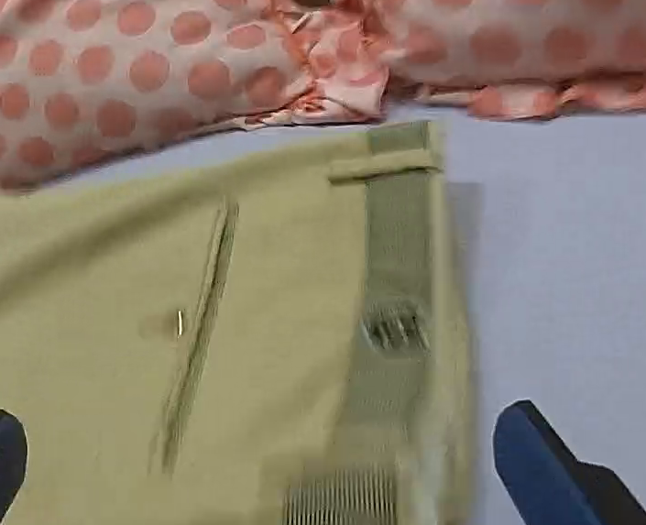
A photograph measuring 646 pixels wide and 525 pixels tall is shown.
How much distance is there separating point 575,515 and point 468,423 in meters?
0.110

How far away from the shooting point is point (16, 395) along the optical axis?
221mm

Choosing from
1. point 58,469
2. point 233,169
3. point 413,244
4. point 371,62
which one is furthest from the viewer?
point 371,62

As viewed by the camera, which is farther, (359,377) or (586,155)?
(586,155)

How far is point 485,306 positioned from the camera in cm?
22.4

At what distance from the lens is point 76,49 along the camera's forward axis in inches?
13.72

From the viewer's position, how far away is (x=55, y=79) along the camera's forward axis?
0.351 meters

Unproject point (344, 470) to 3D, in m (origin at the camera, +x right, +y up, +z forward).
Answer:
(0.007, -0.056, 0.147)

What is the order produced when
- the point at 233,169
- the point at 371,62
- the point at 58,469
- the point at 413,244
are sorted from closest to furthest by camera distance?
the point at 58,469, the point at 413,244, the point at 233,169, the point at 371,62

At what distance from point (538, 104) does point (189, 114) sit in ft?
0.732

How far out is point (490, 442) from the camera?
7.16 inches

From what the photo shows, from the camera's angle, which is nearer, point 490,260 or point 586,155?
point 490,260

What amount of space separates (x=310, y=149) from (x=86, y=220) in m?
0.120

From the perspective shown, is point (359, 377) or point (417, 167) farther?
point (417, 167)

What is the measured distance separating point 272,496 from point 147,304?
12.2cm

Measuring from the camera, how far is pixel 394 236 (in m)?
0.229

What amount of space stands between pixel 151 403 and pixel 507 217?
0.581 ft

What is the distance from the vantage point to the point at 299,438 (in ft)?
0.577

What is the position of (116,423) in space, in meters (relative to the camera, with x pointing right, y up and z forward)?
(-0.076, -0.061, 0.196)

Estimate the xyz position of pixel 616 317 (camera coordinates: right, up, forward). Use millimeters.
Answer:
(117, -22, 203)

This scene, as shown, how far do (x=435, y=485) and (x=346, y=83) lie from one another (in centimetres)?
26.7

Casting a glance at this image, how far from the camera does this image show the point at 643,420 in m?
0.170

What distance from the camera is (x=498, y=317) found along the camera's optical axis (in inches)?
8.58
